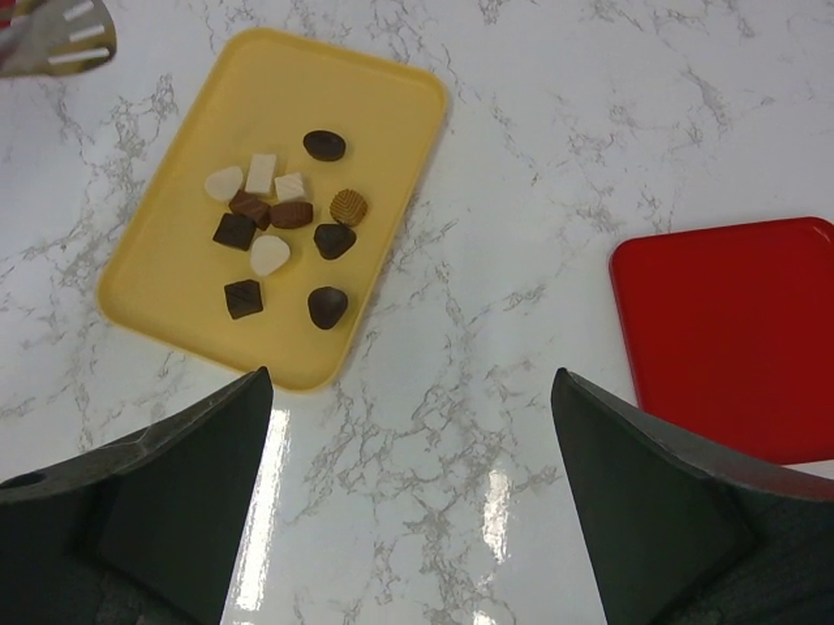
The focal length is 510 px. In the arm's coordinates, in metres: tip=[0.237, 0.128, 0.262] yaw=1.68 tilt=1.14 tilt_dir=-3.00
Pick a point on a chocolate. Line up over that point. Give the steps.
Chocolate: at (334, 240)
Where the gripper would land: (434, 430)
Offset right in the picture ~ -0.078 m
Offset up in the picture ~ 0.151 m
Picture right, in the arm's axes = (cos(yaw), sin(yaw)) = (cos(1.68), sin(1.68)) = (-0.109, 0.994)
Picture up, in the arm's axes = (-sin(yaw), cos(yaw)) = (-0.994, -0.109)
Move = offset right * picture right + offset up * picture up = -0.078 * (-0.109, 0.994) + 0.151 * (-0.994, -0.109) = (-0.142, -0.094) m
Target = tip + move = (0.237, 0.128) + (-0.142, -0.094) = (0.095, 0.034) m
Length of the move = sqrt((-0.142)**2 + (-0.094)**2) = 0.170 m
Lined up already (within 0.02 m)? 0.170 >= 0.02, so no
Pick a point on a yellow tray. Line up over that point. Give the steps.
Yellow tray: at (276, 87)
Where the gripper would land: (434, 430)
Offset right in the picture ~ -0.141 m
Offset up in the picture ~ 0.313 m
Picture right, in the arm's axes = (cos(yaw), sin(yaw)) = (cos(1.68), sin(1.68)) = (-0.109, 0.994)
Picture up, in the arm's axes = (-sin(yaw), cos(yaw)) = (-0.994, -0.109)
Move = offset right * picture right + offset up * picture up = -0.141 * (-0.109, 0.994) + 0.313 * (-0.994, -0.109) = (-0.296, -0.174) m
Target = tip + move = (0.237, 0.128) + (-0.296, -0.174) = (-0.059, -0.046) m
Length of the move = sqrt((-0.296)**2 + (-0.174)**2) = 0.343 m
Lined up already (within 0.02 m)? 0.343 >= 0.02, so no
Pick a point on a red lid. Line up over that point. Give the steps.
Red lid: at (725, 306)
Where the gripper would land: (434, 430)
Offset right in the picture ~ 0.229 m
Offset up in the picture ~ 0.091 m
Picture right, in the arm's axes = (cos(yaw), sin(yaw)) = (cos(1.68), sin(1.68)) = (-0.109, 0.994)
Picture up, in the arm's axes = (-sin(yaw), cos(yaw)) = (-0.994, -0.109)
Move = offset right * picture right + offset up * picture up = 0.229 * (-0.109, 0.994) + 0.091 * (-0.994, -0.109) = (-0.115, 0.218) m
Target = tip + move = (0.237, 0.128) + (-0.115, 0.218) = (0.122, 0.346) m
Length of the move = sqrt((-0.115)**2 + 0.218**2) = 0.246 m
Lined up already (within 0.02 m)? 0.246 >= 0.02, so no
